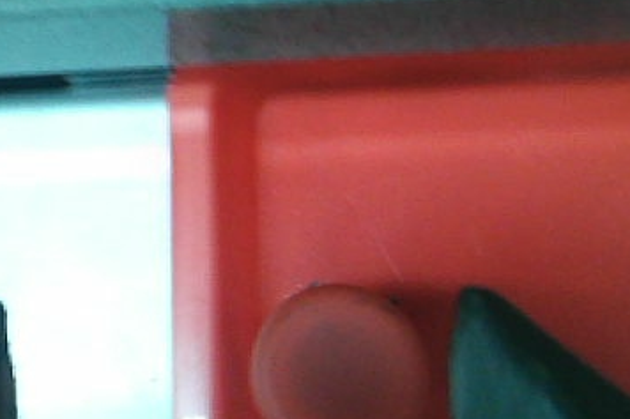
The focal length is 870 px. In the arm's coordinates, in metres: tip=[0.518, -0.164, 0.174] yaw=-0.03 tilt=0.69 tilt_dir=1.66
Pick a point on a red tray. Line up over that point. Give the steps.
Red tray: pixel (613, 188)
Where the gripper would land: (284, 384)
Offset right in the image: about 0.098 m
Offset up in the image: about 0.058 m
Image right, in the arm's axes = (cos(yaw), sin(yaw)) = (cos(-0.03), sin(-0.03)) = (1.000, -0.030)
Image up, in the arm's axes = (-sin(yaw), cos(yaw)) = (0.030, 1.000)
Move = offset right * image right + offset up * image up = 0.098 * (1.000, -0.030) + 0.058 * (0.030, 1.000) = (0.100, 0.055) m
New position = tip + move = (0.518, -0.164) + (0.100, 0.055) = (0.618, -0.109) m
Distance to move = sqrt(0.100^2 + 0.055^2) = 0.114 m
Lined up to begin with (within 0.02 m)? 0.114 >= 0.02, so no
